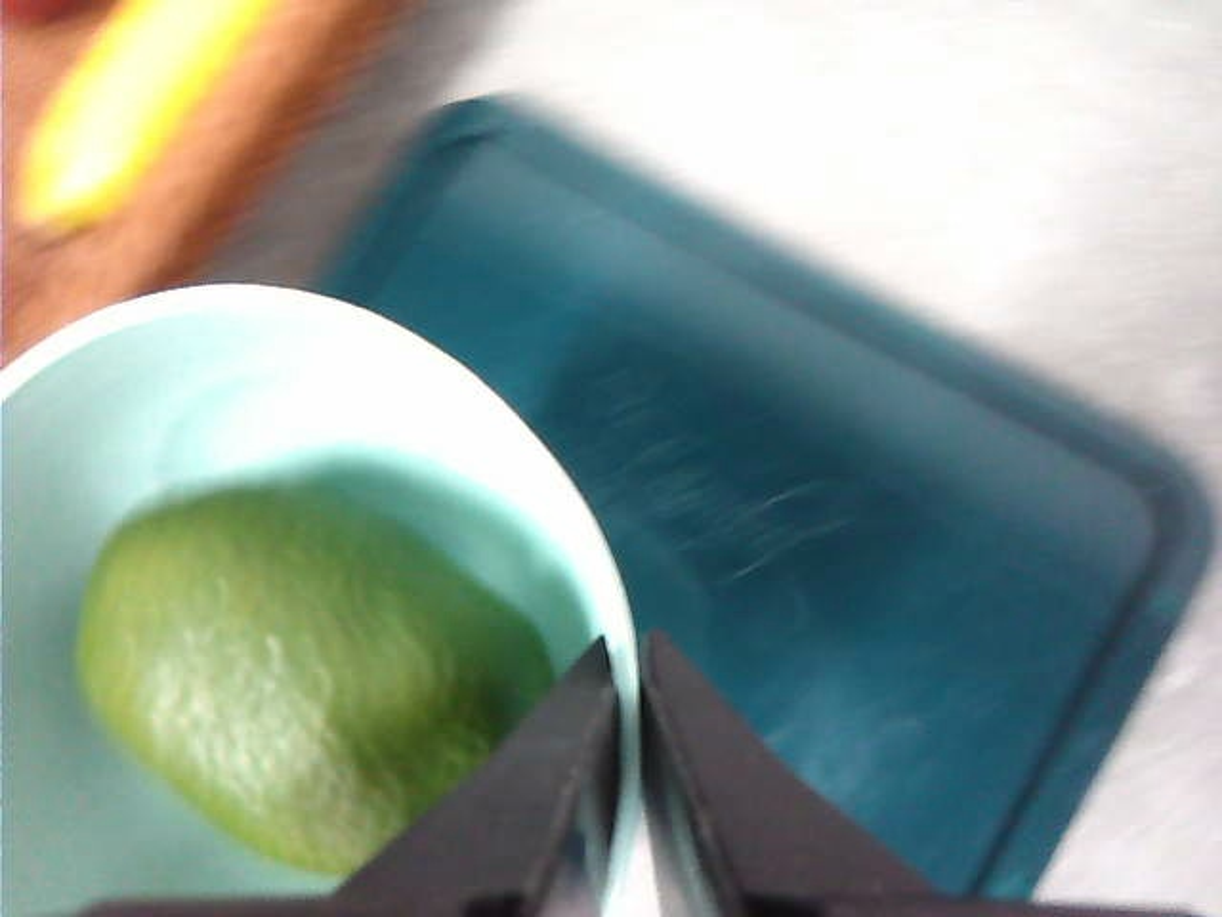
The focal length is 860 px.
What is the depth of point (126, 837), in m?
0.149
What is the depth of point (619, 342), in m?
0.265
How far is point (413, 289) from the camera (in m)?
0.276
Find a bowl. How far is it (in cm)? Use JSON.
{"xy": [188, 390], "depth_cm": 13.7}
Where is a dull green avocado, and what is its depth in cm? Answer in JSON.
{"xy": [281, 650], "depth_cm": 12.8}
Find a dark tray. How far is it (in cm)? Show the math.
Location: (927, 564)
Opposite edges: (330, 275), (1126, 709)
Size in pixels = √((1126 - 330)² + (709 - 275)²) = 907 px
Physical size ≈ 26.6 cm
Distance from the camera = focal length · physical size / size in pixels = 860 · 26.6 / 907 = 25.2 cm
